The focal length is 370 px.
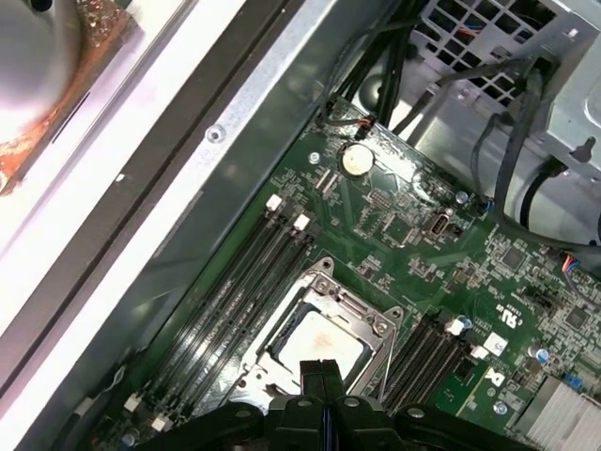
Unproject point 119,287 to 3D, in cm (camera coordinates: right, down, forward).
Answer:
(-4.4, 1.4, 9.1)

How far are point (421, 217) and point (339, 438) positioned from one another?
0.171m

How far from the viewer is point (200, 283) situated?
24.0 cm

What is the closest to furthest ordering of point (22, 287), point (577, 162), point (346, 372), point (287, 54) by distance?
point (287, 54)
point (577, 162)
point (346, 372)
point (22, 287)

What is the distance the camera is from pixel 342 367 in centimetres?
23.3

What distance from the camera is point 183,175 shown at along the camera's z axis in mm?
92

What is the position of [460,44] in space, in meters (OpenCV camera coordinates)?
(0.101, -0.115, 0.229)

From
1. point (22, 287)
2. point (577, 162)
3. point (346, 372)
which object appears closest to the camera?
point (577, 162)

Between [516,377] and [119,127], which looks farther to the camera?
[119,127]

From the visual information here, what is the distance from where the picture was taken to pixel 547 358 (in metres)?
0.244

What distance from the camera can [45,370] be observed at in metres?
0.090

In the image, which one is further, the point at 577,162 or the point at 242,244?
the point at 242,244

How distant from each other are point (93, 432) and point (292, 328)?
0.140 m

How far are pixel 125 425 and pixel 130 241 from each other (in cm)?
20.2

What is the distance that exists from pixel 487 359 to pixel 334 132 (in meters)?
0.181

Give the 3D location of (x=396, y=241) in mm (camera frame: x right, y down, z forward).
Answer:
(64, 8, 244)

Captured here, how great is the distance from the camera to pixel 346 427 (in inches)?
3.86

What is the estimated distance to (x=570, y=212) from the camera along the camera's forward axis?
0.260 metres

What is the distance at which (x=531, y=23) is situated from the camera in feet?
0.607

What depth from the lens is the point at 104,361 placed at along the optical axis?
17.5cm

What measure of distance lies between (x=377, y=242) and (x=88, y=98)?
0.226 meters

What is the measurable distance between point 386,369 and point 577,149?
0.160 meters

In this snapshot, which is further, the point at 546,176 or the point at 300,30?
the point at 546,176
